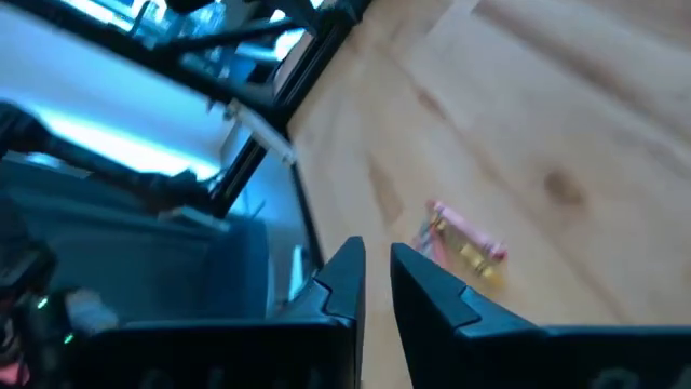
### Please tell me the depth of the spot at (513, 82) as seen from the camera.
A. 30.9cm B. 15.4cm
A

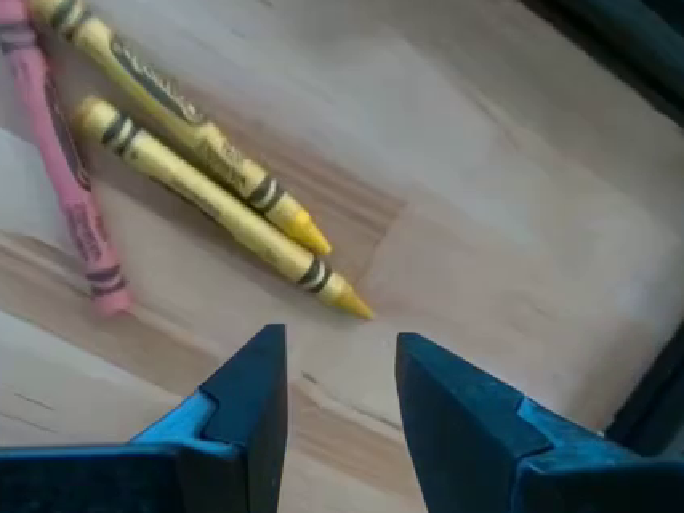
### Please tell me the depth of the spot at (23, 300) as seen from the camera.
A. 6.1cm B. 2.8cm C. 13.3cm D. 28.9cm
C

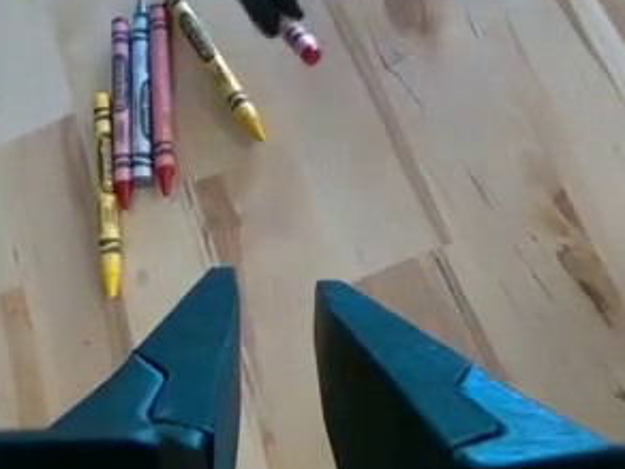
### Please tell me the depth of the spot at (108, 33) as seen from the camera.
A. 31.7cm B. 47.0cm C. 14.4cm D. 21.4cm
A

